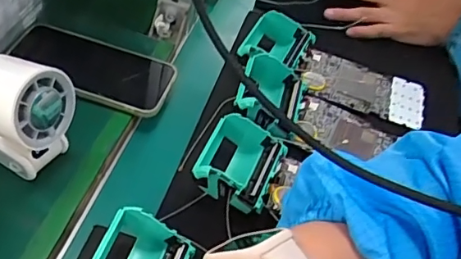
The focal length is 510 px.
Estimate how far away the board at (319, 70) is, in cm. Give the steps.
Endpoints: (238, 46), (424, 106)
True span ≈ 20.0 cm
Apparent span = sqrt((424 - 238)^2 + (106 - 46)^2) = 195 px
Distance from the camera = focal length * true span / apparent span = 510 * 20.0 / 195 = 52.3 cm
